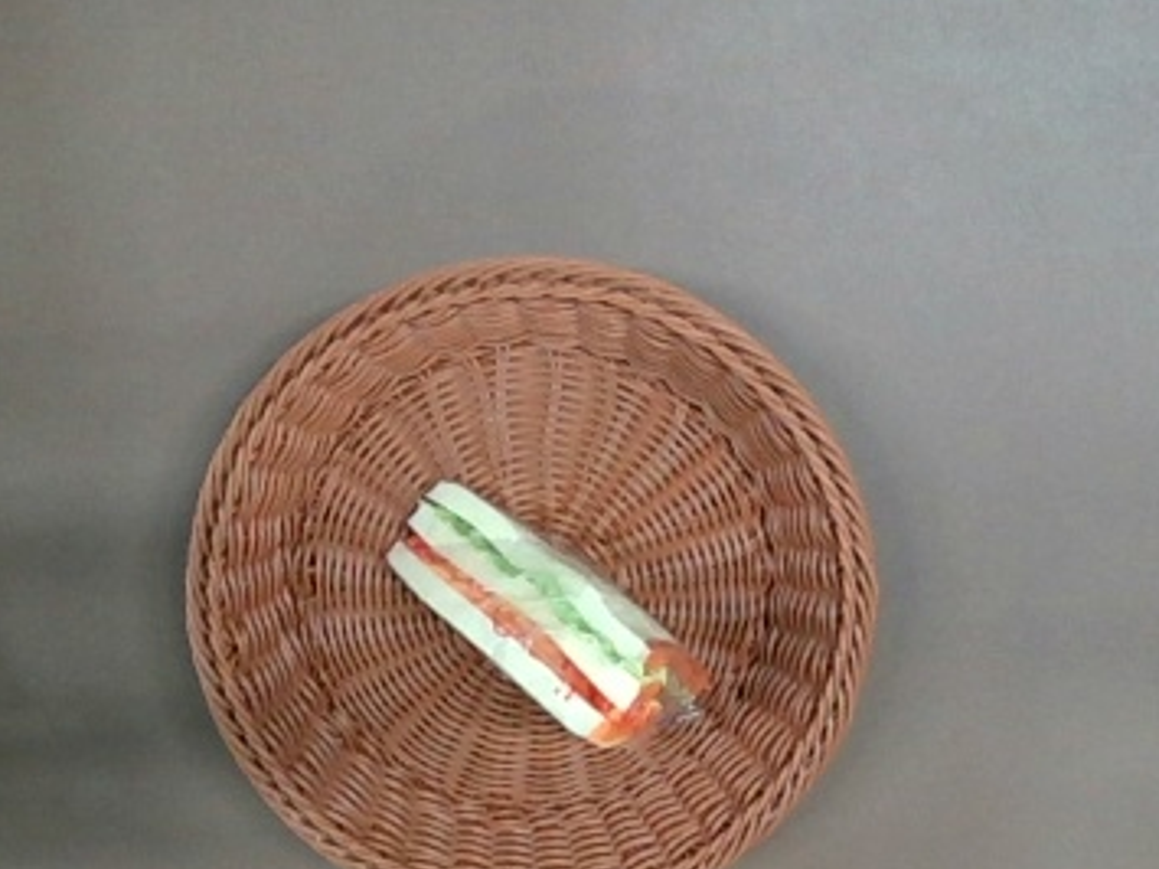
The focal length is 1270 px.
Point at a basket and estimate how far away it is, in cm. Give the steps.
Position in the image: (285, 730)
Edge pixels: (187, 589), (876, 589)
Size in pixels = 876 - 187 = 689 px
Physical size ~ 29.4 cm
Depth = focal length * physical size / size in pixels = 1270 * 29.4 / 689 = 54.2 cm
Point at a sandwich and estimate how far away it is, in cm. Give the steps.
Position in the image: (543, 612)
Edge pixels: (419, 507), (662, 720)
Size in pixels = sqrt((662 - 419)**2 + (720 - 507)**2) = 323 px
Physical size ~ 13.9 cm
Depth = focal length * physical size / size in pixels = 1270 * 13.9 / 323 = 54.7 cm
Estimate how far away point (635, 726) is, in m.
0.494
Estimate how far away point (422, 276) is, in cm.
51.2
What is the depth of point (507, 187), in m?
0.552
